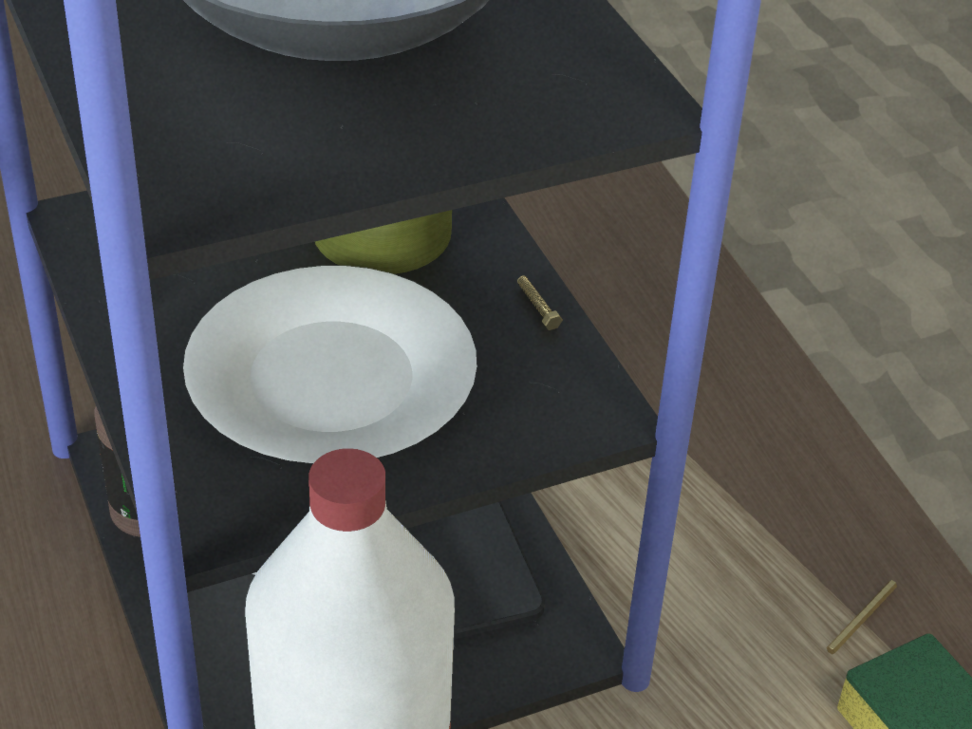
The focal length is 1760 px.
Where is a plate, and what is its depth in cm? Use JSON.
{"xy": [329, 363], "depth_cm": 89.9}
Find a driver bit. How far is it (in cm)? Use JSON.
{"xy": [861, 617], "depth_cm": 104.1}
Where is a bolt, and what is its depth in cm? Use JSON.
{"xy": [541, 306], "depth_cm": 93.3}
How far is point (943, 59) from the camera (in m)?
2.721
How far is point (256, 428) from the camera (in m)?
0.852
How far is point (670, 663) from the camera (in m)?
1.017
